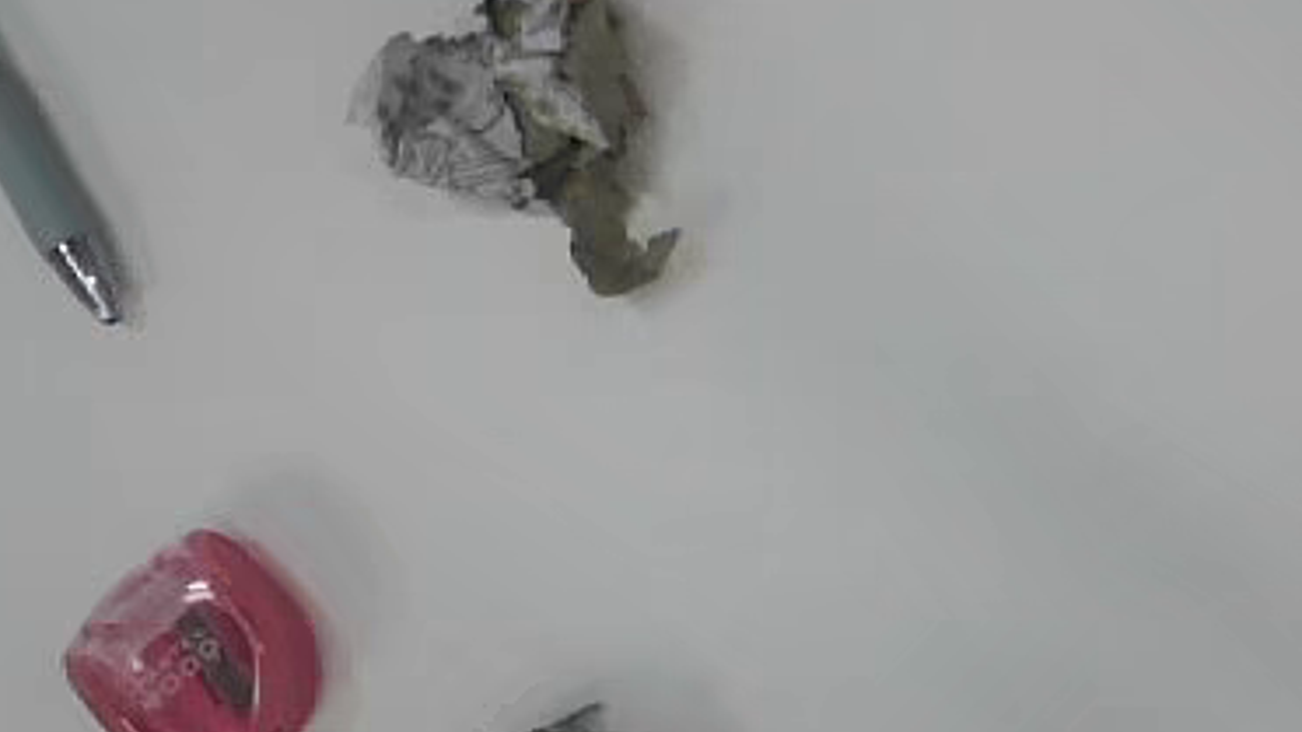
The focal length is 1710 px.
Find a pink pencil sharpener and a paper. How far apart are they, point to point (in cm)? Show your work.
Pink pencil sharpener: pixel (194, 667), depth ≈ 30.9 cm
Paper: pixel (512, 110), depth ≈ 31.6 cm
Gap in the image plane ≈ 11.5 cm
Depth gap = 31.6 - 30.9 = 0.7 cm
Straight-line distance = sqrt(gap in the image plane^2 + depth gap^2) = sqrt(11.5^2 + 0.7^2) = 11.5 cm
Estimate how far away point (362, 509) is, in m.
0.324
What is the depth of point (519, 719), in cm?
32.0
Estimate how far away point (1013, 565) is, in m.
0.310
